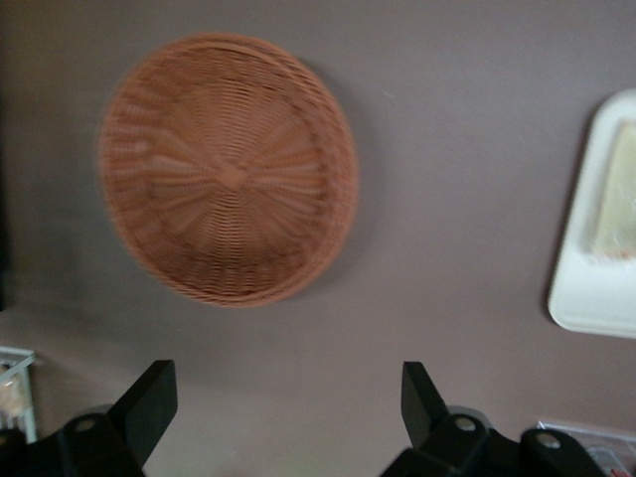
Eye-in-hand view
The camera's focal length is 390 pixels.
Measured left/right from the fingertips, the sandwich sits thirty-four centimetres right.
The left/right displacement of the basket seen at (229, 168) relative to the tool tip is nine centimetres left.
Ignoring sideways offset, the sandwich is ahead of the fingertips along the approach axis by twenty-six centimetres.
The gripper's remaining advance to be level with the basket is thirty-one centimetres.
